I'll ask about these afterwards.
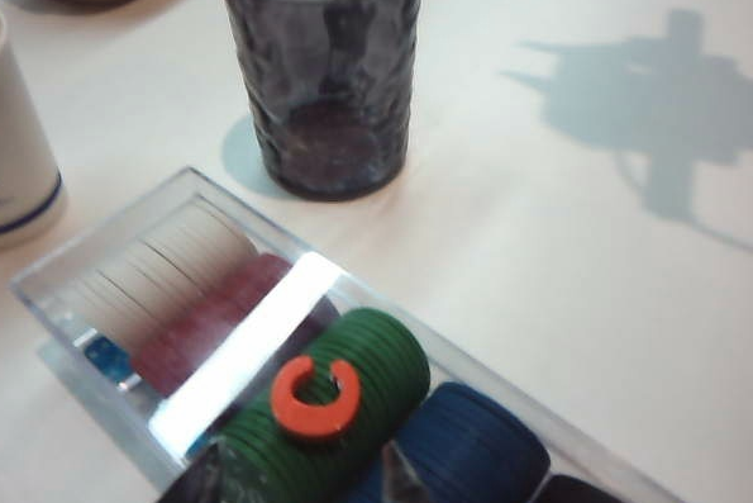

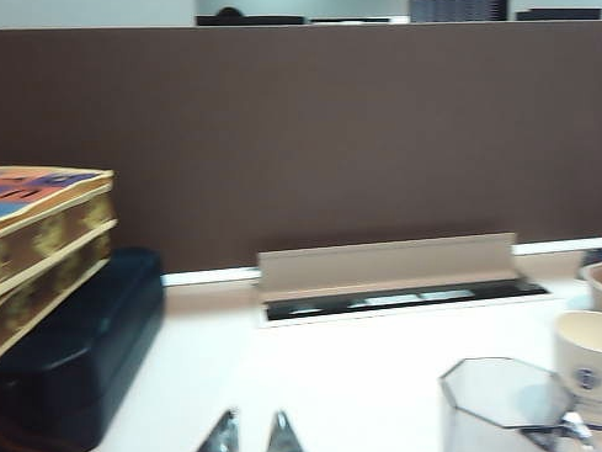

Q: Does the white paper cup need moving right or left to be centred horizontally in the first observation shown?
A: Right
